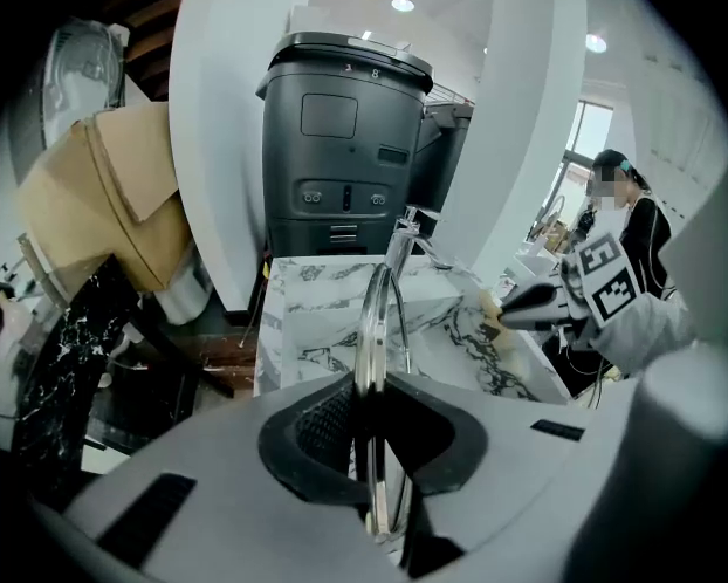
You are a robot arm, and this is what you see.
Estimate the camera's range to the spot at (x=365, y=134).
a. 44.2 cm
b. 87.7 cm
a
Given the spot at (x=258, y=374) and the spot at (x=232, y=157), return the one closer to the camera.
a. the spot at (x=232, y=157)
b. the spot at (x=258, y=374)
b
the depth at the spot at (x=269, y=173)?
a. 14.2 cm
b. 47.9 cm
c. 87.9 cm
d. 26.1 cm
b
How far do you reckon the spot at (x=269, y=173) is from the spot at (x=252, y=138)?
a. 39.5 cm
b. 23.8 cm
a
